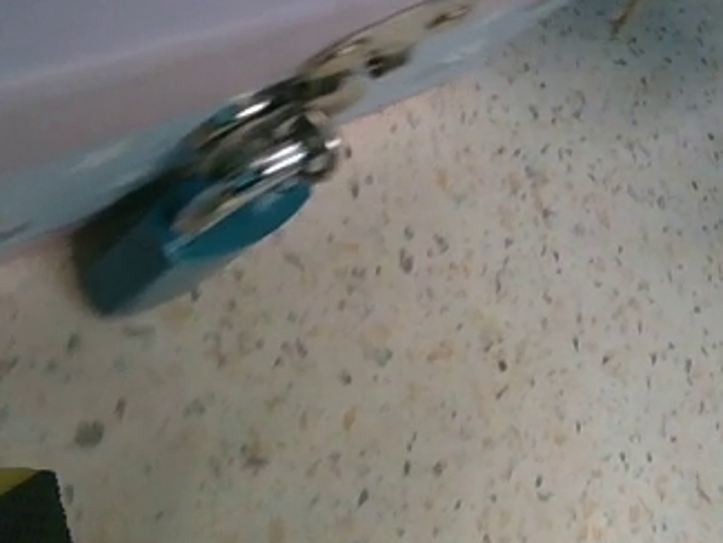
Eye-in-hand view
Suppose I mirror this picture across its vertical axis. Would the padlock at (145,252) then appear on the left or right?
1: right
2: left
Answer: 1
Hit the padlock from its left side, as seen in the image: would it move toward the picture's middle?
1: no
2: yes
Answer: 2
